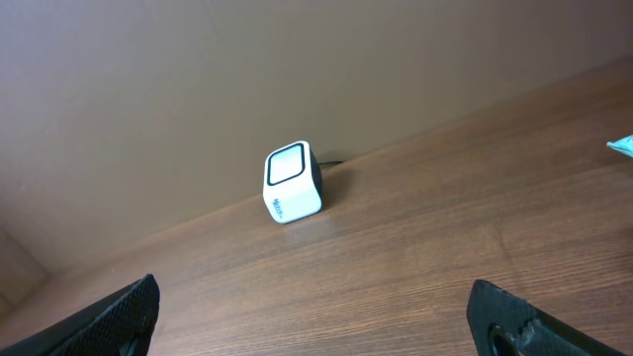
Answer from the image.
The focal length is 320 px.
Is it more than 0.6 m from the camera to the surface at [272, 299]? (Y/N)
N
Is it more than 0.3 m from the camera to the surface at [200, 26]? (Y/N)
Y
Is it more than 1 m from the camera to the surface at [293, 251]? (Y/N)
N
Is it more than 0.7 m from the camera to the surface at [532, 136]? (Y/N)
N
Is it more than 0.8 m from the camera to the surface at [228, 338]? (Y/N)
N
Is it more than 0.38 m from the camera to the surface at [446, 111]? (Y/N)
Y
